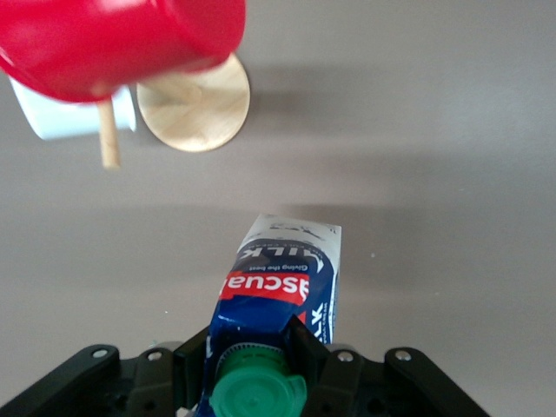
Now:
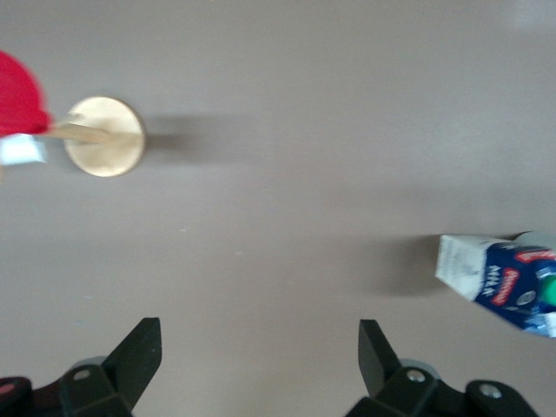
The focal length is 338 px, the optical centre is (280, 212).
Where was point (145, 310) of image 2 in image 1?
hidden
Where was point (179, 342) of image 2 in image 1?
hidden
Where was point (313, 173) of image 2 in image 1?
[478, 149]
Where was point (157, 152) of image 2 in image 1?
[267, 117]
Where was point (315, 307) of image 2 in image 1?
[461, 321]
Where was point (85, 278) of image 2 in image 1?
[162, 286]
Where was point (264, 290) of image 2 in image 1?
[398, 301]
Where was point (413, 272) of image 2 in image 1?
out of view
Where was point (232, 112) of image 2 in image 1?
[375, 61]
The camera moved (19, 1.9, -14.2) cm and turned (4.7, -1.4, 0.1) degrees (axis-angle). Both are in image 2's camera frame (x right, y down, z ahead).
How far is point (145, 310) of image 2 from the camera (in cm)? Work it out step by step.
In image 1: hidden, so can't triangulate
Depth ≈ 57.3 cm
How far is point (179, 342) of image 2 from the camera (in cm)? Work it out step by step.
In image 1: hidden, so can't triangulate
Depth ≈ 57.9 cm
